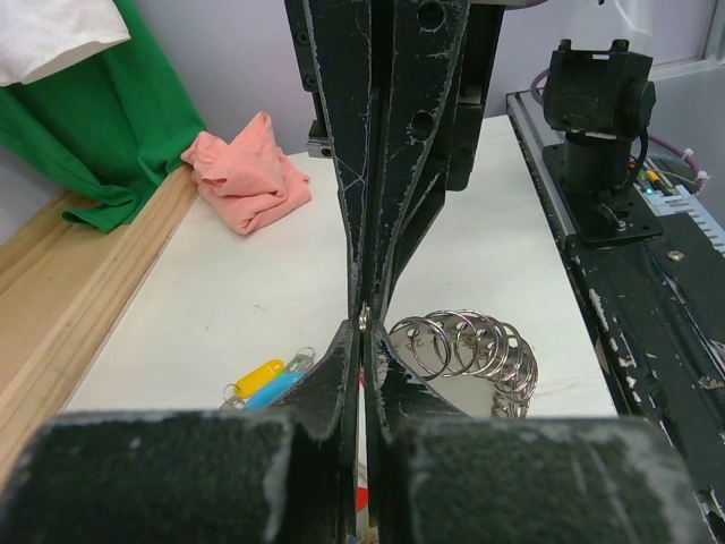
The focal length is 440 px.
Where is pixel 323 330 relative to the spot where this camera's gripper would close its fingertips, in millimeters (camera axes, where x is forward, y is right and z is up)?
(270, -41, -37)

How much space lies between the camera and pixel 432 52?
0.13m

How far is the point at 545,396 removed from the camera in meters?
0.32

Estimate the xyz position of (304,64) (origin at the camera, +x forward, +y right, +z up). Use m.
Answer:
(0.152, -0.023, 0.072)

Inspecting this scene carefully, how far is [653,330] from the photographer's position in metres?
0.33

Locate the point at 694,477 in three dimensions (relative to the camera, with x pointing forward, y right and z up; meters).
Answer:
(0.256, 0.191, -0.121)

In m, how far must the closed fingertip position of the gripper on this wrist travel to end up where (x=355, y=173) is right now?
0.05

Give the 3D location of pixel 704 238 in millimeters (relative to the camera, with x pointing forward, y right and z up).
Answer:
(386, 296, 29)

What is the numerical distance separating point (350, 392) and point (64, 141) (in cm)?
74.1

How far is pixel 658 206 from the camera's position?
435 millimetres

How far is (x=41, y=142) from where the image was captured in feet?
2.01

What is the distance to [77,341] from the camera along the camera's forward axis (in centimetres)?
44.5

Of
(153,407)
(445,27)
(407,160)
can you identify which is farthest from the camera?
(153,407)

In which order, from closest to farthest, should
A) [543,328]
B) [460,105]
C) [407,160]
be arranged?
[407,160] → [460,105] → [543,328]

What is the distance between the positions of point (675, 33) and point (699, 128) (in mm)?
209

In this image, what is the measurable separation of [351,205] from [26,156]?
0.69 metres

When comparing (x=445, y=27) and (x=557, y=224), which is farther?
(x=557, y=224)

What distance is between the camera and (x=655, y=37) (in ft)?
2.08

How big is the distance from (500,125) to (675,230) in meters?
0.32

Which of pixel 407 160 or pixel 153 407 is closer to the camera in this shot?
pixel 407 160

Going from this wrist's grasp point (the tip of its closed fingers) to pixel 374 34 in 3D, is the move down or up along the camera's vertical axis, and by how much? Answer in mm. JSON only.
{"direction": "up", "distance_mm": 92}

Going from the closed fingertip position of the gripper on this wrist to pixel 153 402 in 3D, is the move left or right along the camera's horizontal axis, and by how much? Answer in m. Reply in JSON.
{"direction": "left", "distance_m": 0.195}

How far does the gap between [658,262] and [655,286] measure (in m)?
0.03

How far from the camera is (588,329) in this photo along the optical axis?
35.7cm

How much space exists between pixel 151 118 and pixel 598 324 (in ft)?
2.19

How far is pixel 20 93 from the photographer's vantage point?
57.5 cm
